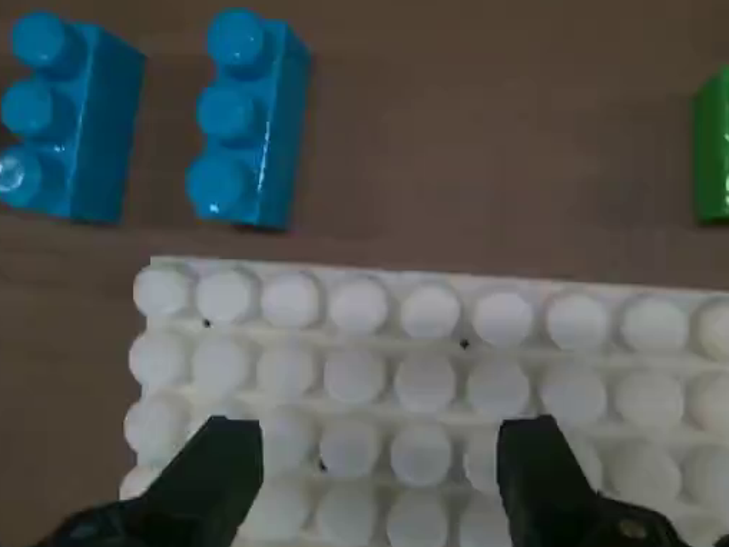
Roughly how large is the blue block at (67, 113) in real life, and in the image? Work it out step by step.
Real span ≈ 9.2 cm
Endpoints: (52, 214), (82, 25)
Span in pixels = √((82 - 52)² + (214 - 25)²) = 191 px
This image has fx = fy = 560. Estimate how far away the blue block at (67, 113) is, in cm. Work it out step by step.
Distance = focal length · real span / span in pixels = 560 · 9.2 / 191 = 27.0 cm
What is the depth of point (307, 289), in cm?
24.8
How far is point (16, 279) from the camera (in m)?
0.305
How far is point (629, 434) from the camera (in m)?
0.237
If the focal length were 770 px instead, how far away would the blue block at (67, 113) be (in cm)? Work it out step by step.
Distance = focal length · real span / span in pixels = 770 · 9.2 / 191 = 37.1 cm
